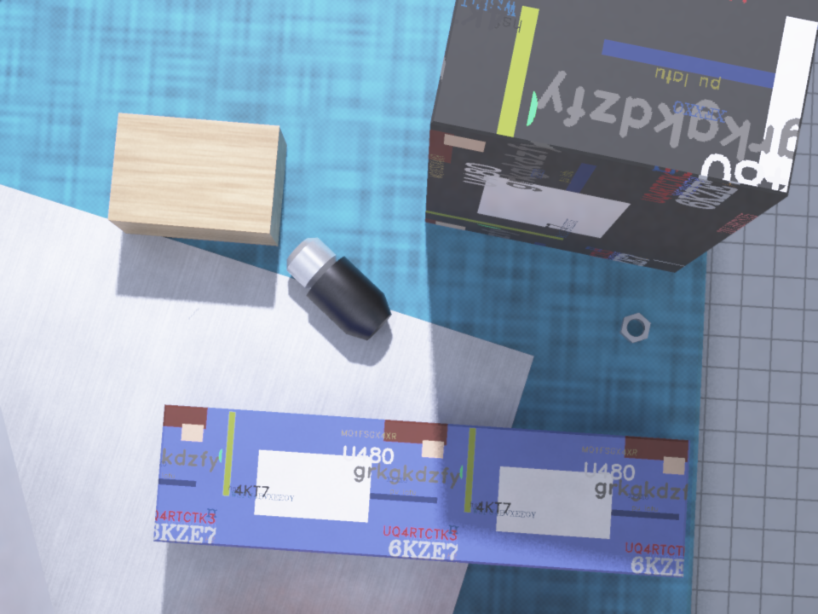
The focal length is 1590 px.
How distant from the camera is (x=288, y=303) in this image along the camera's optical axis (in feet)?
1.90

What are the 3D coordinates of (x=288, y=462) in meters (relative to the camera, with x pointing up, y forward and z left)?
(-0.052, 0.537, 0.041)

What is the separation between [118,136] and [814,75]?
1.03m

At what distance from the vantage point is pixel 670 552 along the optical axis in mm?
534

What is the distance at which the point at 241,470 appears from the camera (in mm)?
536

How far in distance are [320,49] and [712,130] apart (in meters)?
0.22

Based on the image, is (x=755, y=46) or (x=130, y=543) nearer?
(x=755, y=46)

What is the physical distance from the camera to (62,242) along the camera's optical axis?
1.909ft

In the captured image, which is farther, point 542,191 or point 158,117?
point 158,117

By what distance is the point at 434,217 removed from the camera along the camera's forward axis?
0.56m

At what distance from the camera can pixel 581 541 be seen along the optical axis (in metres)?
0.53

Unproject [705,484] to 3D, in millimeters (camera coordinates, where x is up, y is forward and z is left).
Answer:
(-159, 1422, -265)

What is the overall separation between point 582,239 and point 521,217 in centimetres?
3.0

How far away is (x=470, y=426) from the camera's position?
53.8cm

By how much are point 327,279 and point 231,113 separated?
0.08 m

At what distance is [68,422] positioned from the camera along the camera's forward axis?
576mm

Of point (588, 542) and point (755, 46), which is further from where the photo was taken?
point (588, 542)

